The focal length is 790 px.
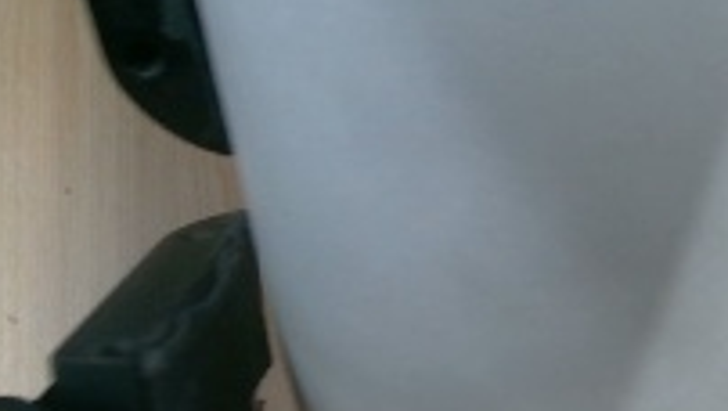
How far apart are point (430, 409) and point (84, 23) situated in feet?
0.633

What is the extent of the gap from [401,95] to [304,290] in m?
0.024

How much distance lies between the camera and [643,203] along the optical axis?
0.053 metres

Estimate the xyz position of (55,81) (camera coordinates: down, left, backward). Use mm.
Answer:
(-33, 81, -220)

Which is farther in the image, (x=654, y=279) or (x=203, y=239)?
(x=203, y=239)

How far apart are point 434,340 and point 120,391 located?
1.06 inches

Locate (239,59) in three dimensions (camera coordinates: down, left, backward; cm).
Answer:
(-1.1, 0.9, -5.9)

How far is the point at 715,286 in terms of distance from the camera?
5.8 centimetres

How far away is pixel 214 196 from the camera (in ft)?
0.635

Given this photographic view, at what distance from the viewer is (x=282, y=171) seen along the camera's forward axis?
0.204 feet

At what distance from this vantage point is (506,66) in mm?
48

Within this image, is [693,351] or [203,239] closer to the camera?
[693,351]

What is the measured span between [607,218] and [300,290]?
28 mm

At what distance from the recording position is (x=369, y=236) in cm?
6.0

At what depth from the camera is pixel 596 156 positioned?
51mm

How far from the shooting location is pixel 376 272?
0.202 feet

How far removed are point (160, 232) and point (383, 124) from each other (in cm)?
14.7

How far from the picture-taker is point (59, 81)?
0.721ft

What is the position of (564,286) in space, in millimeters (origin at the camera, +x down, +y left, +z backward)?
(6, -15, -57)
